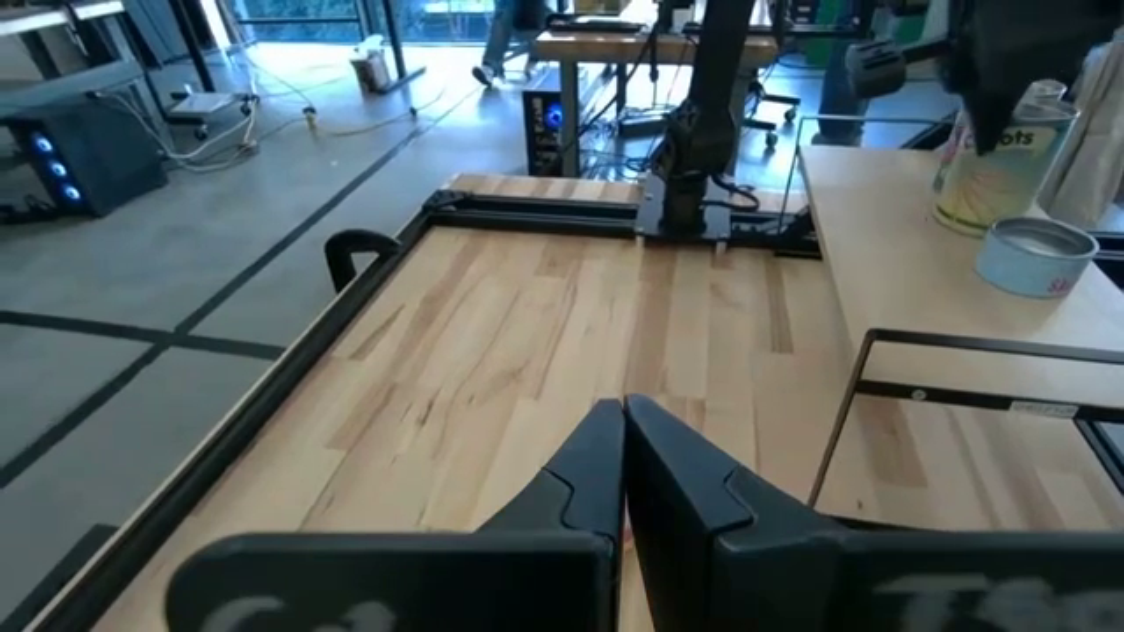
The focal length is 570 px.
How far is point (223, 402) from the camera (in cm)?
174.5
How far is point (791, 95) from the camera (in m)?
3.585
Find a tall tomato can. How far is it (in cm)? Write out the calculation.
Location: (989, 183)
Endpoints: (960, 141), (1041, 181)
Size in the image = √((1041 − 960)² + (181 − 141)²) = 90 px
True size ≈ 6.7 cm
Depth = focal length × true size ÷ size in the image = 570 × 6.7 ÷ 90 = 42.4 cm
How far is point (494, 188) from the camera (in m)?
0.933
